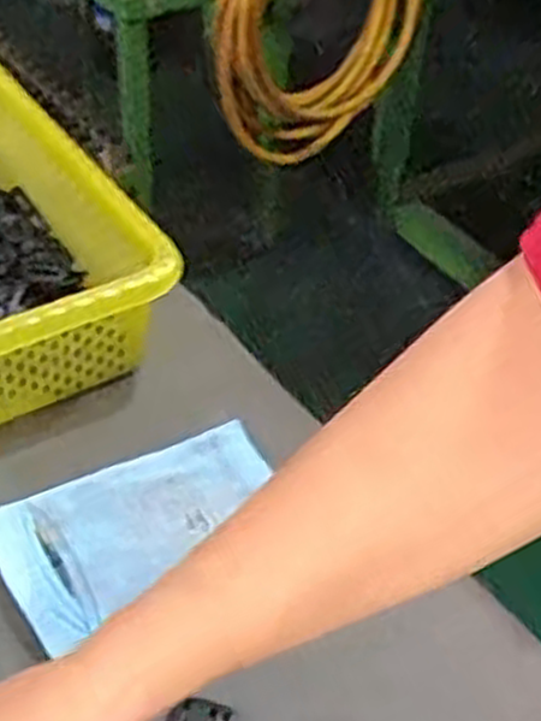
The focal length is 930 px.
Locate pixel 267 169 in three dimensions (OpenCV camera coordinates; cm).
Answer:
(-0.8, -31.4, 171.0)

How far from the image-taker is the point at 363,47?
1610mm

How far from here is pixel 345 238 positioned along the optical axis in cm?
189.0

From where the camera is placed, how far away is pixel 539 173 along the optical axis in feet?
6.89

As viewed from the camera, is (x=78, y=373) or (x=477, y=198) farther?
(x=477, y=198)

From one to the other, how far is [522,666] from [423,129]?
1.56 m

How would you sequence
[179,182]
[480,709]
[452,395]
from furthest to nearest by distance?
1. [179,182]
2. [480,709]
3. [452,395]

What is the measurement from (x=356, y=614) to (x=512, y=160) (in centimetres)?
184.8

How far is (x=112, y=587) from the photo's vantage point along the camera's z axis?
464mm

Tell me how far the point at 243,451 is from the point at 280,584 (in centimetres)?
22.4

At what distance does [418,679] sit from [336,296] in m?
1.53

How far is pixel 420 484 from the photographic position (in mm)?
307

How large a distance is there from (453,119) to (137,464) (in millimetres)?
1546

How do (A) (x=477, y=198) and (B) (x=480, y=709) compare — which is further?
(A) (x=477, y=198)

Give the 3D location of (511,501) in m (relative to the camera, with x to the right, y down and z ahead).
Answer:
(0.079, 0.047, 0.306)

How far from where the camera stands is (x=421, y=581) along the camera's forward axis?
1.057 ft

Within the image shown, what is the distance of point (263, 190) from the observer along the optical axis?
5.739ft

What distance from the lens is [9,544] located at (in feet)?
1.59

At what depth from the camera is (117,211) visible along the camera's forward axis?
631mm

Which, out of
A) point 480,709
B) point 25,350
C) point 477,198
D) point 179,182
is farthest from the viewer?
point 477,198

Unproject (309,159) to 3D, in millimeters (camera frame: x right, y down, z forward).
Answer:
(63, -325, 1691)

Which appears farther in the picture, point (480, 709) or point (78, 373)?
point (78, 373)
